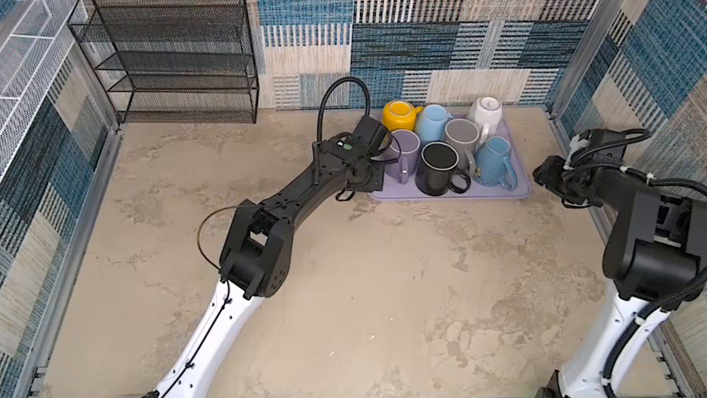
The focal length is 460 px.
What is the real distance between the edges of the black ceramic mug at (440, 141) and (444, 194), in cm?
12.2
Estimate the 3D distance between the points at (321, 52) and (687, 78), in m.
0.730
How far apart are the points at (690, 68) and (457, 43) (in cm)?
46.1
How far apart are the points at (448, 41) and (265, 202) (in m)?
0.679
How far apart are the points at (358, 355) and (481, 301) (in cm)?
26.7
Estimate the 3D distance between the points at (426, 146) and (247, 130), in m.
0.458
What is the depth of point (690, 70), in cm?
81.9
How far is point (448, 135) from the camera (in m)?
1.030
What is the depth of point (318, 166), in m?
0.772
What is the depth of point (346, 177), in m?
0.801
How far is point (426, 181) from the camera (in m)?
1.046
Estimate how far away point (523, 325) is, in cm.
87.7
